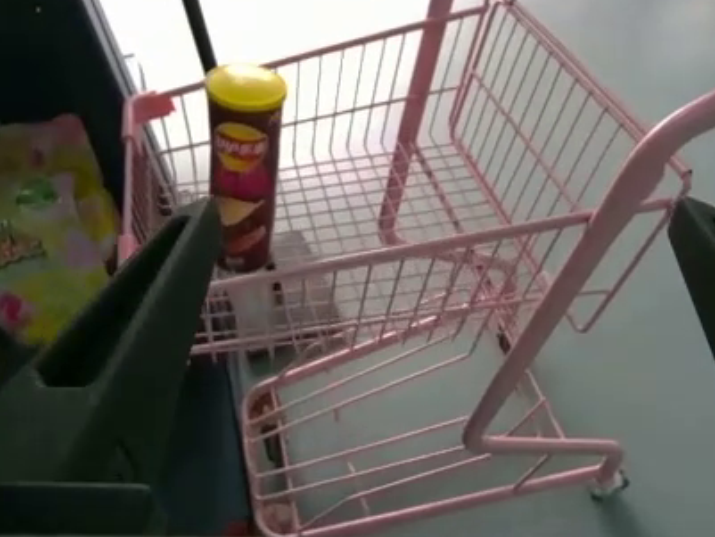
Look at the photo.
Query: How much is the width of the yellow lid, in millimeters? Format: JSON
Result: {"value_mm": 63}
